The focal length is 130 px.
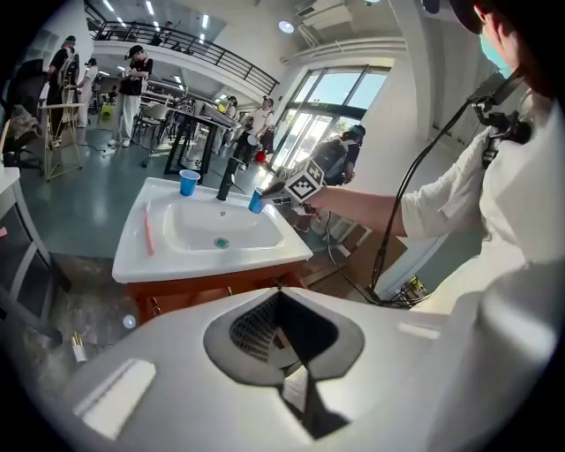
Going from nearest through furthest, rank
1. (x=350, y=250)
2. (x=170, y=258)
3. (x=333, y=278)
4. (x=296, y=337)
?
(x=296, y=337) → (x=170, y=258) → (x=333, y=278) → (x=350, y=250)

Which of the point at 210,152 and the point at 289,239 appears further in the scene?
the point at 210,152

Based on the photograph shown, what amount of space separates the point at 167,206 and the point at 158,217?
6.7 centimetres

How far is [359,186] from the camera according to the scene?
2.137 meters

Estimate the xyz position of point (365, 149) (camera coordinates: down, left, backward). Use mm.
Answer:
(-1394, -1582, -2053)

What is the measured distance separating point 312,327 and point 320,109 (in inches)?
192.10

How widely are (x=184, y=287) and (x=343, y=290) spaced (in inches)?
71.66

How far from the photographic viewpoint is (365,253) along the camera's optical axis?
1.998 m

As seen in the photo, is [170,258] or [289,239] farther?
[289,239]

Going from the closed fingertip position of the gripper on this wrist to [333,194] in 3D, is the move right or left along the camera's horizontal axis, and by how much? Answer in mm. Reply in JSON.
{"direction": "right", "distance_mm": 133}

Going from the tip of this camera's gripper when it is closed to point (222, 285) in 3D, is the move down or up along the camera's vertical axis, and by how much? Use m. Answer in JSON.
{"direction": "down", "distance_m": 0.114}

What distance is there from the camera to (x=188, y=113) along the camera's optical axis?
87.5cm

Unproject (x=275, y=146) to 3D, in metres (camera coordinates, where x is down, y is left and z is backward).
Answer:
(-2.789, 0.157, -4.356)

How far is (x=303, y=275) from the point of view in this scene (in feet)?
4.163

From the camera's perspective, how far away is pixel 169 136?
2.229 metres

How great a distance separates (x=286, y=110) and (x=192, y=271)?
5857 millimetres

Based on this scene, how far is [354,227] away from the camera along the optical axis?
217.2 cm

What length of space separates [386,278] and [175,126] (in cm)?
537.4

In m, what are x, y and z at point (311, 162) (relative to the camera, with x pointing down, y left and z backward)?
(-0.148, -0.074, -0.300)

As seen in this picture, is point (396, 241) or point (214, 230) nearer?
point (214, 230)

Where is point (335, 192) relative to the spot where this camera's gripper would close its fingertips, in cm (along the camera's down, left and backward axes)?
(-13.9, -13.7, -22.5)

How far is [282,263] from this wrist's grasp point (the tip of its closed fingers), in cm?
33.5

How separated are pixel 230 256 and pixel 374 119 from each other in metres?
3.271

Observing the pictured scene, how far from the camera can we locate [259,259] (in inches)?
14.39

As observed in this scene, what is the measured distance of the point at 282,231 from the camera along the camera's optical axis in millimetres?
566

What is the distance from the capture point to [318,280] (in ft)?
4.408

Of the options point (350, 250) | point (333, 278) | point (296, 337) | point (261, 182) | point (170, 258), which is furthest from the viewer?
point (261, 182)
